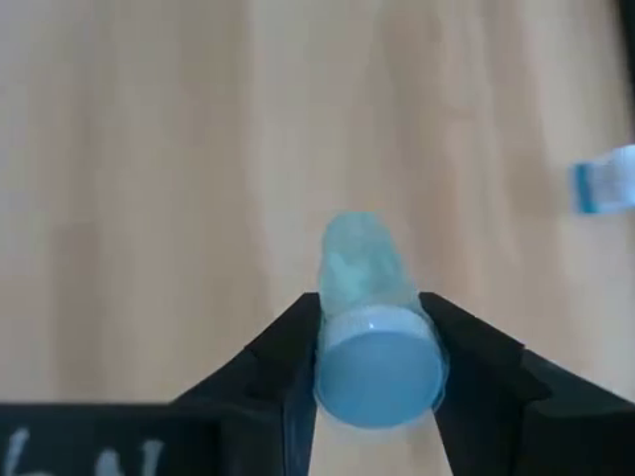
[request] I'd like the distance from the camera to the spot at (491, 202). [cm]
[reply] approx. 37.9 cm
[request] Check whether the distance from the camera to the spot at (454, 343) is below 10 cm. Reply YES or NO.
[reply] YES
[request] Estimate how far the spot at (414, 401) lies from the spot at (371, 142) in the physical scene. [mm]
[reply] approx. 256 mm
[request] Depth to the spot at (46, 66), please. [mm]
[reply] approx. 335 mm
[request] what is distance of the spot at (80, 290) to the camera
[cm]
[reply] approx. 32.5 cm
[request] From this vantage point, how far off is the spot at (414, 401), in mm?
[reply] approx. 87 mm
